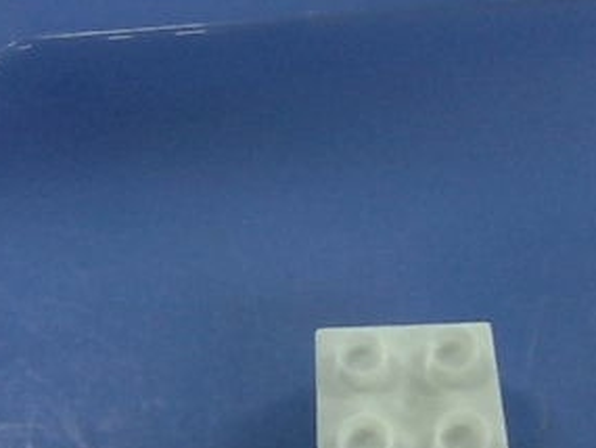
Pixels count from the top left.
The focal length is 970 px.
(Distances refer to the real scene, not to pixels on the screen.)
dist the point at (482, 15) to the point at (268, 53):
6 cm.
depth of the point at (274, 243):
21 cm.
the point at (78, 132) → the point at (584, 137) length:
12 cm.
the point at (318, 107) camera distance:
24 cm.
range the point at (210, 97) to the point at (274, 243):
5 cm.
